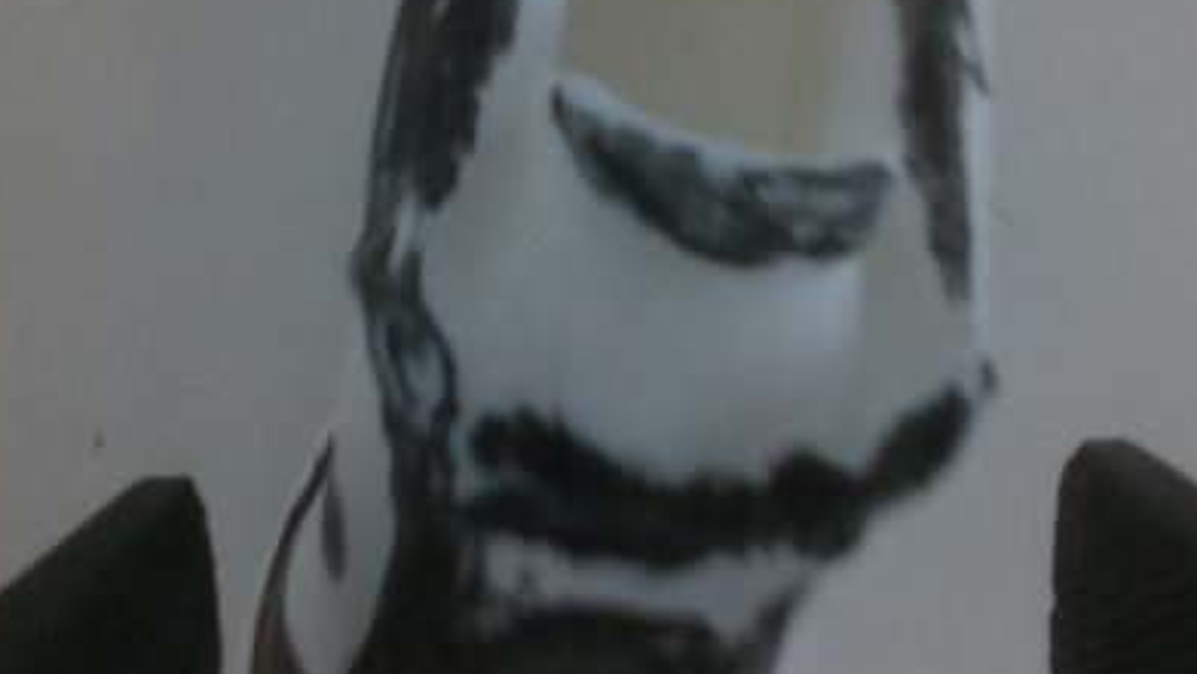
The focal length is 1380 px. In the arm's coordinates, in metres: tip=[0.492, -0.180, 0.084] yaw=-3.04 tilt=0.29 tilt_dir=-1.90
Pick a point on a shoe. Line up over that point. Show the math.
Shoe: pixel (659, 277)
Going straight down, the gripper lands at: (642, 576)
Offset right in the picture ≈ 0.003 m
Offset up in the picture ≈ 0.025 m
Picture right, in the arm's axes = (cos(yaw), sin(yaw)) = (cos(-3.04), sin(-3.04)) = (-0.995, -0.101)
Picture up, in the arm's axes = (-sin(yaw), cos(yaw)) = (0.101, -0.995)
Move = offset right * picture right + offset up * picture up = 0.003 * (-0.995, -0.101) + 0.025 * (0.101, -0.995) = (0.000, -0.025) m
Target = tip + move = (0.492, -0.180) + (0.000, -0.025) = (0.492, -0.205) m
Distance to move = sqrt(0.000^2 + (-0.025)^2) = 0.025 m
Lined up already (within 0.02 m)? 0.025 >= 0.02, so no
